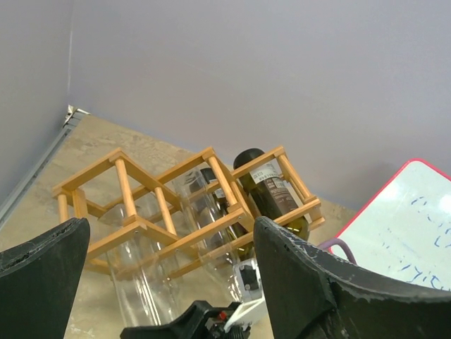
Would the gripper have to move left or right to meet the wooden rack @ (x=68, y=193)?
left
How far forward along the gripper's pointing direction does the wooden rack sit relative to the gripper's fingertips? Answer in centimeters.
19.7
